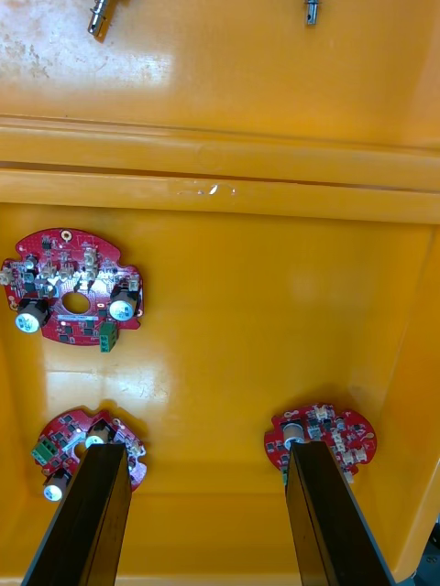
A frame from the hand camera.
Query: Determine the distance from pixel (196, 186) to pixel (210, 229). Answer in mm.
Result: 72
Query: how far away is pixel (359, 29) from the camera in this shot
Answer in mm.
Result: 199
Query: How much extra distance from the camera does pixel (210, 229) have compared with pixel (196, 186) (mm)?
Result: 71
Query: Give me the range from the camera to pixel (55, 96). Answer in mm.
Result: 205
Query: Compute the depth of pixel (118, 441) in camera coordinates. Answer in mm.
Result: 290
